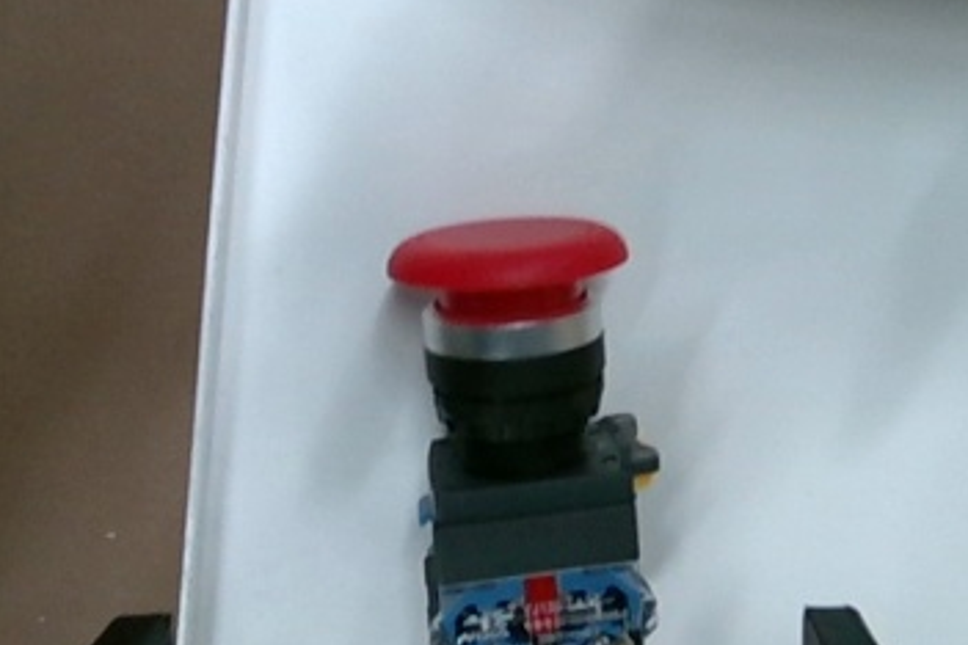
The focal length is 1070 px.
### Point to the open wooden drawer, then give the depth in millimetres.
The camera can't see the open wooden drawer from here.

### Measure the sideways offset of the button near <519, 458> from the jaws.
4 mm right

